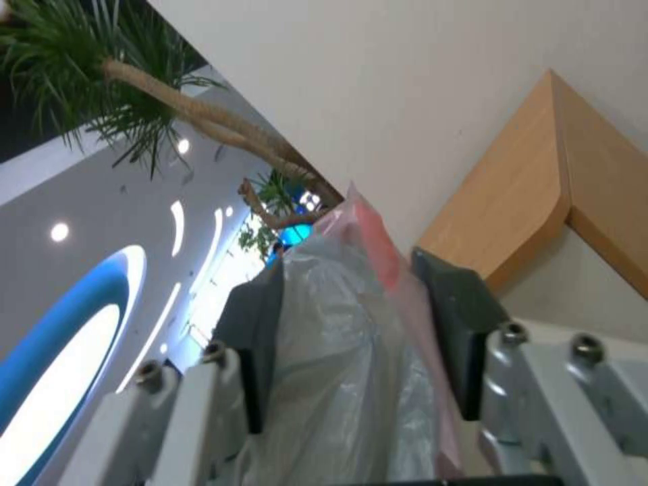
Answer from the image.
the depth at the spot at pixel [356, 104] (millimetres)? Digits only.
734

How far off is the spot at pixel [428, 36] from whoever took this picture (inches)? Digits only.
24

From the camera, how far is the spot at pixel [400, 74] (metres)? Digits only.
0.67

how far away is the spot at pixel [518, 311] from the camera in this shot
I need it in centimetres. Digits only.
36

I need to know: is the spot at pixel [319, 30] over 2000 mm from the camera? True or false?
False.

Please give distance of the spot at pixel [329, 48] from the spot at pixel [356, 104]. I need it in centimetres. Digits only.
11

